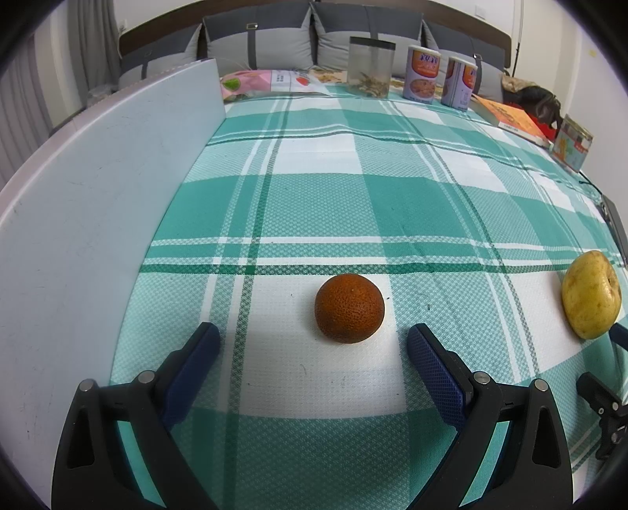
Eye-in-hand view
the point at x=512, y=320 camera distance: 10.9 cm.
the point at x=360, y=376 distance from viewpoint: 10.0 cm.
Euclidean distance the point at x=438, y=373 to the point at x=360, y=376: 3.7 cm.
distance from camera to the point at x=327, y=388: 9.7 cm.
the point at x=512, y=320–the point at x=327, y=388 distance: 12.2 cm.
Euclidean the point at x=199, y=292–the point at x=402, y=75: 134.8 cm.
